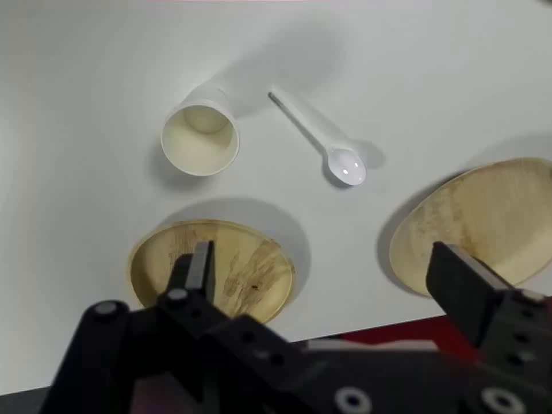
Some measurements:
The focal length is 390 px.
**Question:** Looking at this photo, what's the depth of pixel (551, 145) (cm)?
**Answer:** 53.1 cm.

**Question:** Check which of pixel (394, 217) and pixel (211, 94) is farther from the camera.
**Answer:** Pixel (394, 217).

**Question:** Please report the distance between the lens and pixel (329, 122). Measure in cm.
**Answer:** 49.0 cm.

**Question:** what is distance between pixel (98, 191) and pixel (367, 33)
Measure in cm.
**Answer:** 39.0 cm.

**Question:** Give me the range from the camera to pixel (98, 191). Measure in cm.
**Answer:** 52.3 cm.

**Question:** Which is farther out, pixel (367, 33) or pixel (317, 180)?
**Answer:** Pixel (317, 180).

